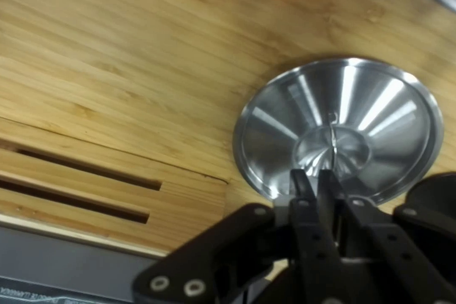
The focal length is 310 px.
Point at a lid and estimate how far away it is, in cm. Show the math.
Location: (355, 106)
Opposite edges: (233, 132), (442, 130)
Size in the image = sqrt((442 - 233)^2 + (132 - 130)^2) = 209 px
True size ≈ 12.0 cm
Depth = focal length * true size / size in the image = 310 * 12.0 / 209 = 17.8 cm
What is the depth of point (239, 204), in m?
0.245
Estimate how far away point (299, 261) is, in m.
0.087
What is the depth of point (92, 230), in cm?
17.1
